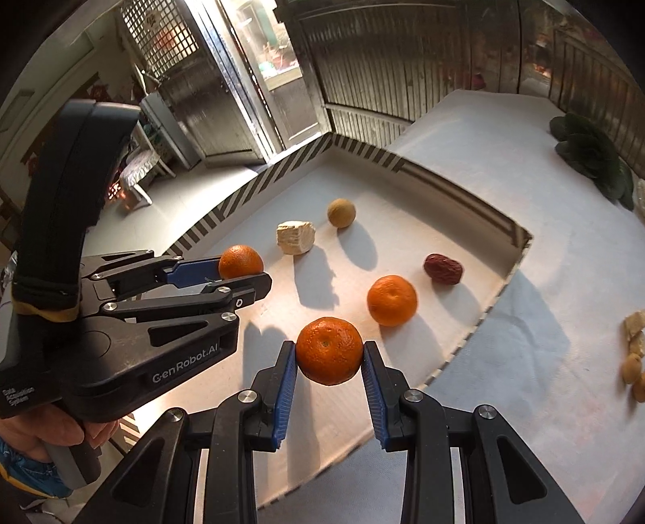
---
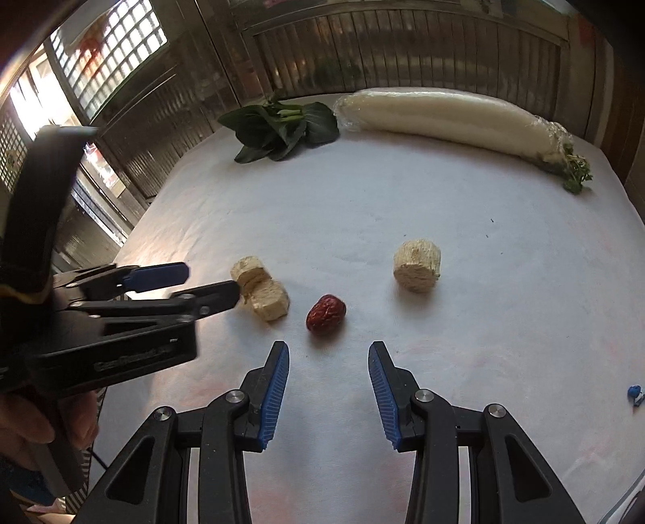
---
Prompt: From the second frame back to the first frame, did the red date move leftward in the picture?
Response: no

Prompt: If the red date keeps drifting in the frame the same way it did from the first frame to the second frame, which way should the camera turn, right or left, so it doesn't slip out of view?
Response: left

